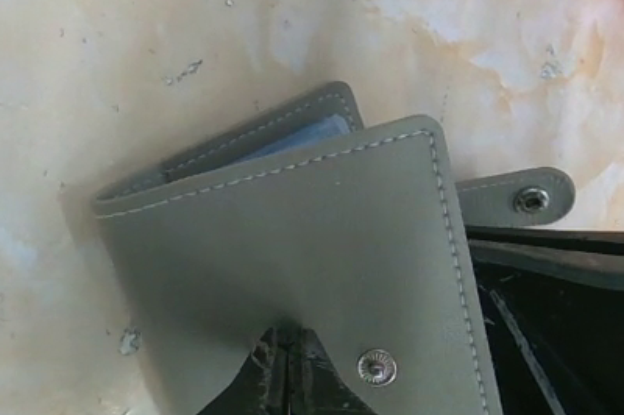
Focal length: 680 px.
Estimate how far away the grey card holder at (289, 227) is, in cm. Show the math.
Real size ≈ 7.8 cm
Opposite edges: (142, 335), (470, 268)
Apparent size = √((470 - 142)² + (335 - 268)²) = 335 px
Distance = focal length · real size / apparent size = 680 · 7.8 / 335 = 15.8 cm
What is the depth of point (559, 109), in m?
0.24
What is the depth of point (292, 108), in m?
0.18
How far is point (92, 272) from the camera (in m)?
0.15
